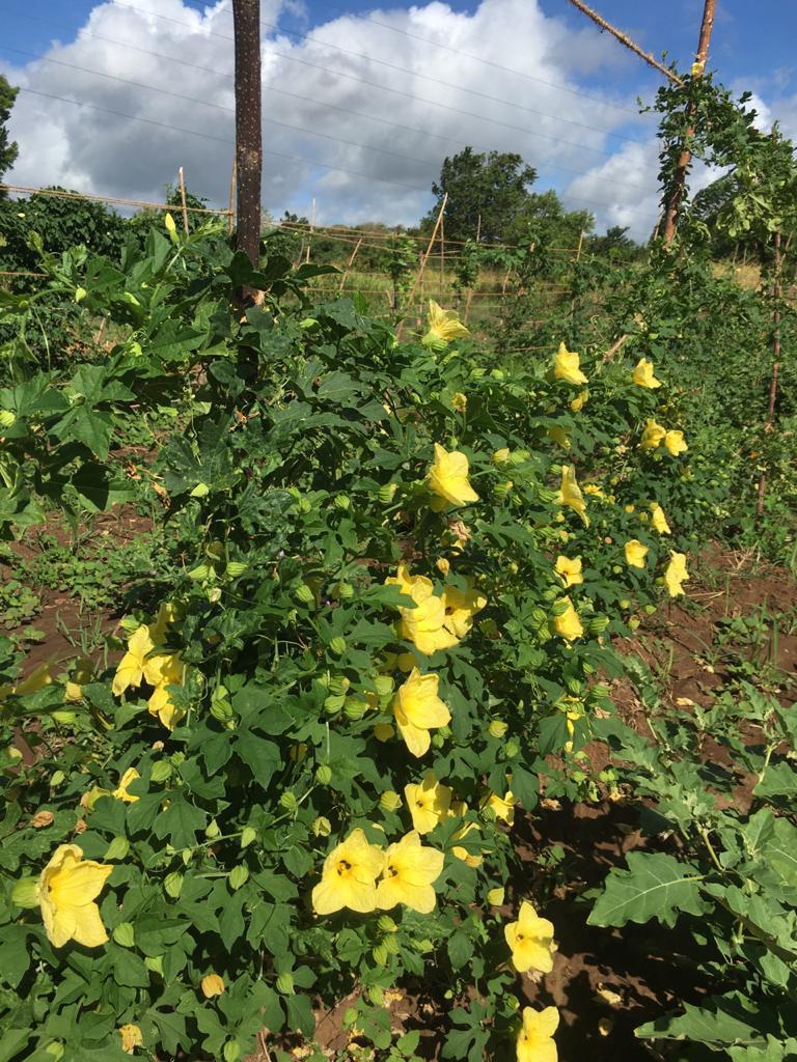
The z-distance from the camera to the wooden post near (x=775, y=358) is 3.47m.
